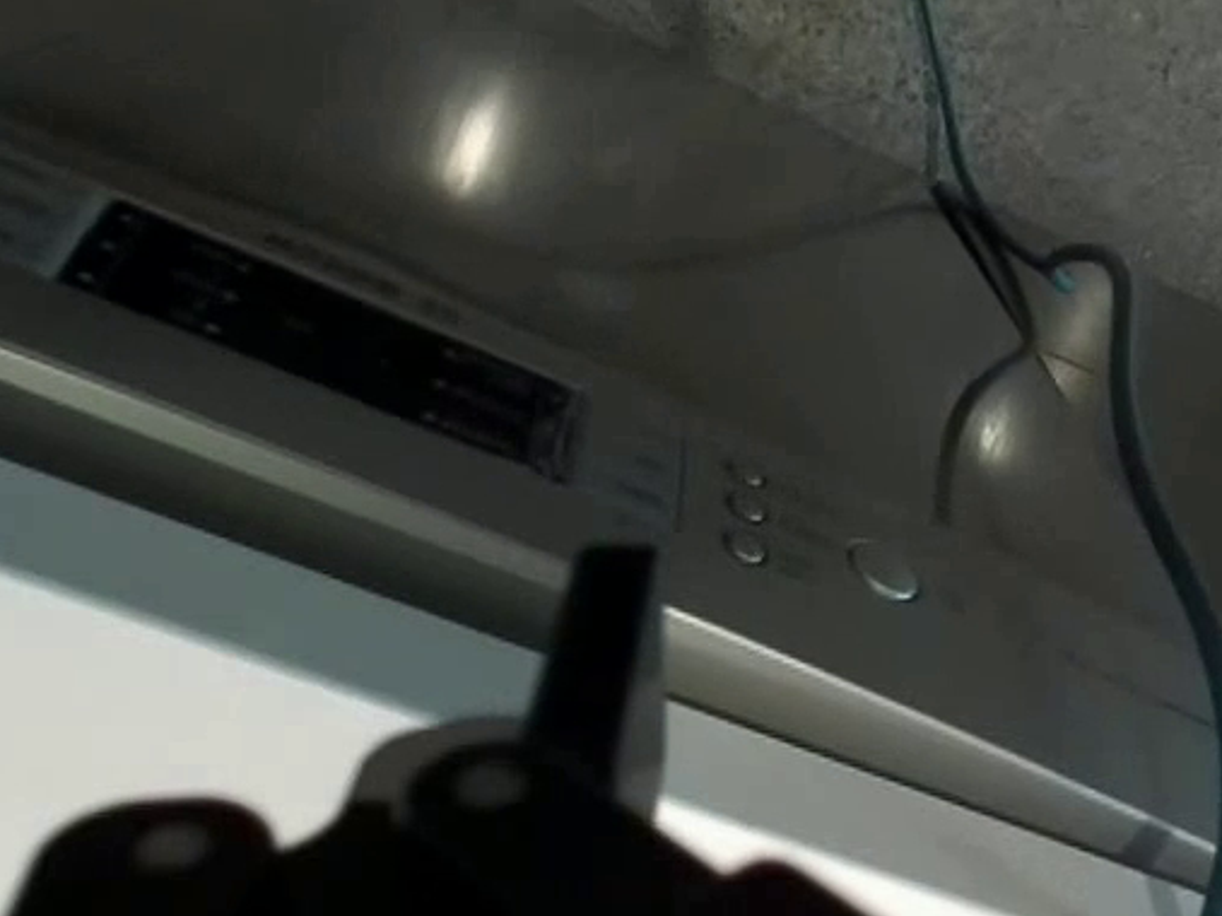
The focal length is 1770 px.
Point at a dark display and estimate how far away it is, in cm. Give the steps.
Location: (148, 263)
Opposite edges: (85, 238), (569, 437)
Span in pixels = sqrt((569 - 85)^2 + (437 - 238)^2) = 523 px
Real span: about 11.9 cm
Depth = focal length * real span / span in pixels = 1770 * 11.9 / 523 = 40.3 cm
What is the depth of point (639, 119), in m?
0.901
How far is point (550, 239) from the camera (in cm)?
63.8
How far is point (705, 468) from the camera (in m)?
0.453
